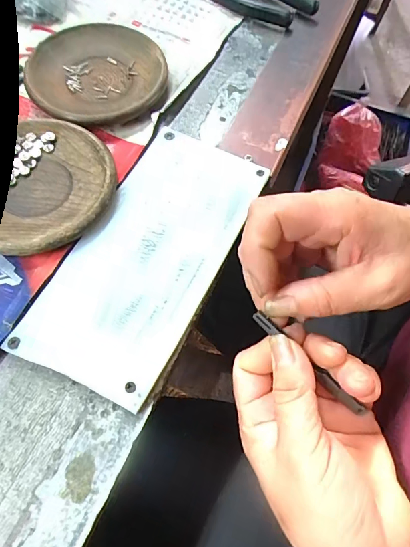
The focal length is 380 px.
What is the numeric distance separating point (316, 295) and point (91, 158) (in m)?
0.19

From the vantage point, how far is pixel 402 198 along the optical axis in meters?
0.28

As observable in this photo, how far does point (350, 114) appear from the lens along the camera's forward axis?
1047 mm

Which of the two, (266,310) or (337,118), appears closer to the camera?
(266,310)

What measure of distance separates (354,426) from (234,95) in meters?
0.28

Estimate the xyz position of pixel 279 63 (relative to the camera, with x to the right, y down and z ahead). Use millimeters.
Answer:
(68, -192, 346)

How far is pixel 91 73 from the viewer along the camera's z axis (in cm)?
32.7

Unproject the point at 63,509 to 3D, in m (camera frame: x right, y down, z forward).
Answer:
(-0.076, 0.126, 0.202)

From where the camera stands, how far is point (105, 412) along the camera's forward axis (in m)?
0.22

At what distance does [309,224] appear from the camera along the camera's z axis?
0.583 feet

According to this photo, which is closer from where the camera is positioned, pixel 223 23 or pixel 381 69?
pixel 223 23

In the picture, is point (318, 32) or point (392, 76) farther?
point (392, 76)

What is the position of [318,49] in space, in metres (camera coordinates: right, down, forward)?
(0.108, -0.212, 0.359)

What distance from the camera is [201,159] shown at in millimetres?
294

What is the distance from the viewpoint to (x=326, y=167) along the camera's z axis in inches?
40.23

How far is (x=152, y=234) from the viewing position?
0.862 ft

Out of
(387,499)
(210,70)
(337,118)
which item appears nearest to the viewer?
(387,499)

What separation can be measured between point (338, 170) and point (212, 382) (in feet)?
2.07

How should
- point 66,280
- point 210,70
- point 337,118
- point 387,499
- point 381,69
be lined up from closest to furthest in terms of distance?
1. point 387,499
2. point 66,280
3. point 210,70
4. point 337,118
5. point 381,69

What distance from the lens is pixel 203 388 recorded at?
0.84 meters

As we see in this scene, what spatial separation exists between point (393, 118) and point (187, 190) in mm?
1085

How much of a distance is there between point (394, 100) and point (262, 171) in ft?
4.32

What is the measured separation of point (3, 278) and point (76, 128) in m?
0.12
